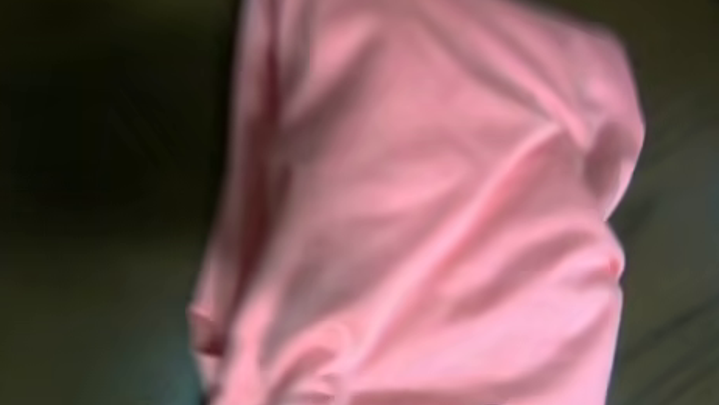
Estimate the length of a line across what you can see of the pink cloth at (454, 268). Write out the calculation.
Actual size ~ 16.9 cm
Edge pixels: (212, 237), (618, 289)
Apparent size = sqrt((618 - 212)**2 + (289 - 237)**2) = 409 px
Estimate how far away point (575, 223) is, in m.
0.204
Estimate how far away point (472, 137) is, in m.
0.195
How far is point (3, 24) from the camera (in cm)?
18.8
